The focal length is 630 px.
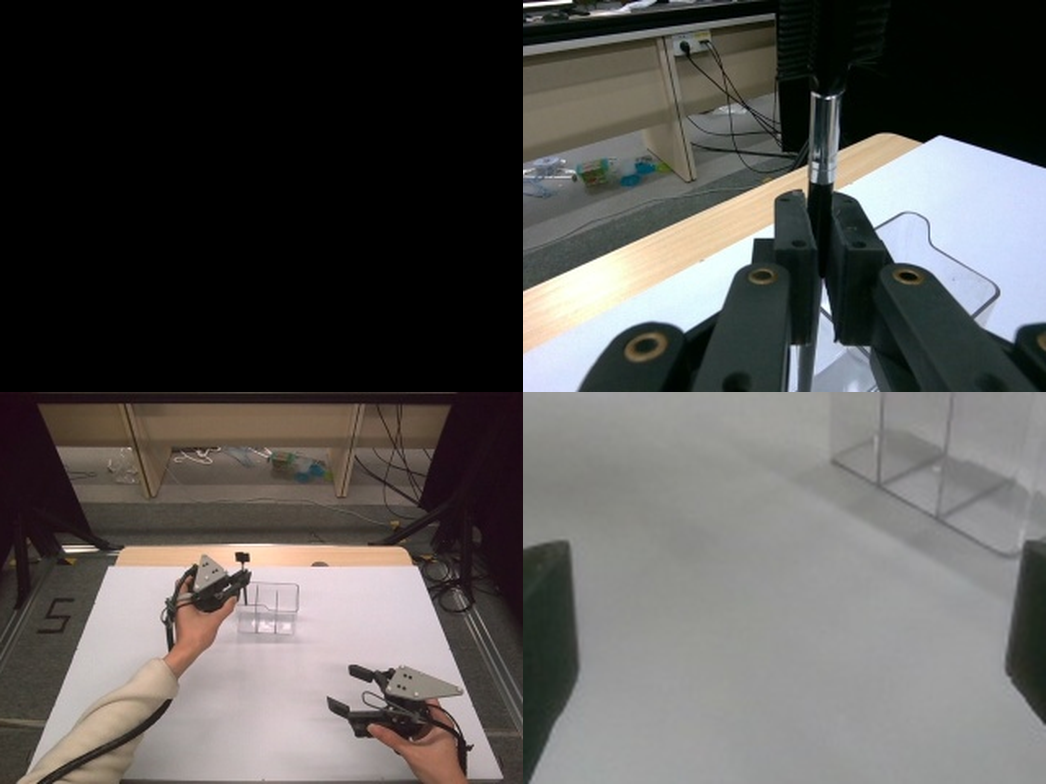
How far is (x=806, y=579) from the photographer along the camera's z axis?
0.29 meters

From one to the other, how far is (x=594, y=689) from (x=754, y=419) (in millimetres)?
236

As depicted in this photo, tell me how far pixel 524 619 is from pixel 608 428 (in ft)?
1.21

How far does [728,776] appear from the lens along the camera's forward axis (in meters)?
0.22

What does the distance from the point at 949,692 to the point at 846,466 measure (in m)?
0.16

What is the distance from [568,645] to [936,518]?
10.21 inches

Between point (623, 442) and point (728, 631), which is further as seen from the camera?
point (623, 442)

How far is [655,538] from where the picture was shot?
0.32 metres

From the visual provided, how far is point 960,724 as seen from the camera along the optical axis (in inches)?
9.15

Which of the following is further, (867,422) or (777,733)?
(867,422)

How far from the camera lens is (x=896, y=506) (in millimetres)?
335

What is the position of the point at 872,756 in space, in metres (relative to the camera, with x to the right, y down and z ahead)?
(0.029, 0.057, 0.223)

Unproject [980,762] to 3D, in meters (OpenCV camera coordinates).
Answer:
(0.065, 0.058, 0.221)

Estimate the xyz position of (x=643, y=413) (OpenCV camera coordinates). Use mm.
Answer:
(-99, -122, 428)

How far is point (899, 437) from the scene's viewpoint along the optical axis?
31.6cm

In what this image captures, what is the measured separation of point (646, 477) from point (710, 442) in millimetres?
53

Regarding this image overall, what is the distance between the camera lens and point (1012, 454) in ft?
0.89

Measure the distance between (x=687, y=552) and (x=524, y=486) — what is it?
4.93 inches

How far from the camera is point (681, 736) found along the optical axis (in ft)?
0.76

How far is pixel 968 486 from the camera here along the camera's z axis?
0.974 ft

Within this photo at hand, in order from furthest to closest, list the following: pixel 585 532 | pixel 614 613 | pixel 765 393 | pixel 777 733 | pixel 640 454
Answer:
pixel 765 393 → pixel 640 454 → pixel 585 532 → pixel 614 613 → pixel 777 733

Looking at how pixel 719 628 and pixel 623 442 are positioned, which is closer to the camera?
pixel 719 628

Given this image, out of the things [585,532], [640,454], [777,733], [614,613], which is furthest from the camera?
[640,454]
